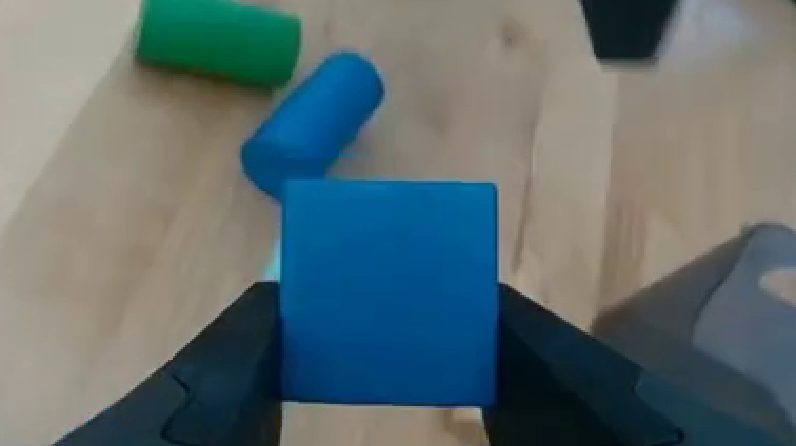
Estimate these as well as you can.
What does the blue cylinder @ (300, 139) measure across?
29 millimetres or so.
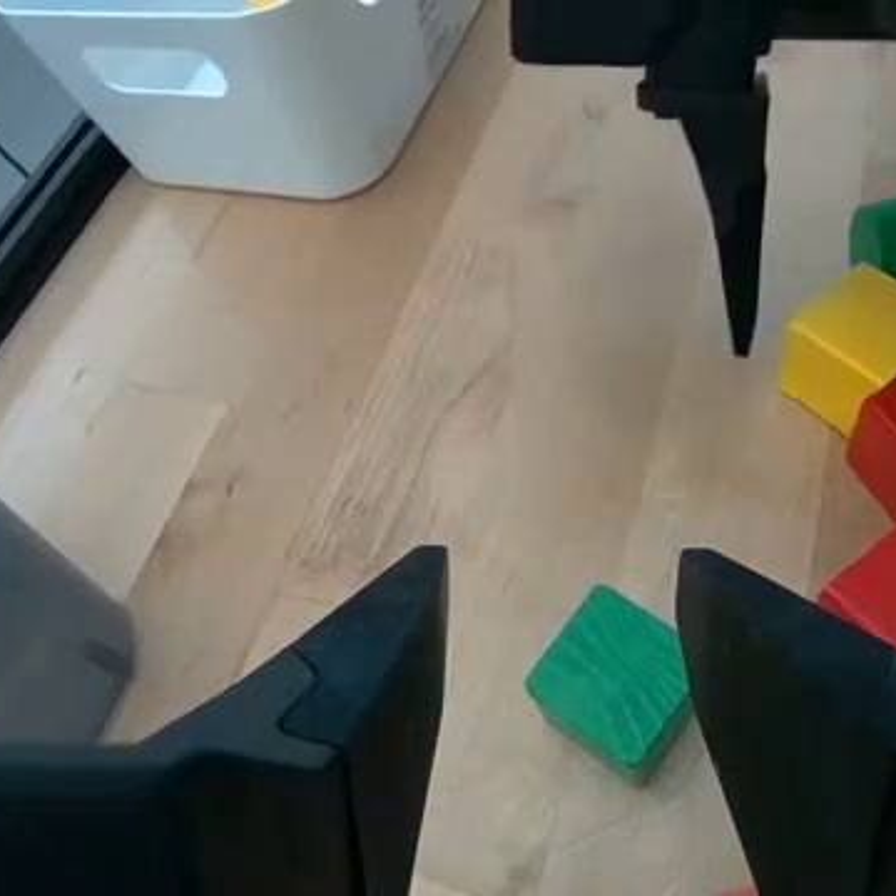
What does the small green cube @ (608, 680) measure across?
32 millimetres or so.
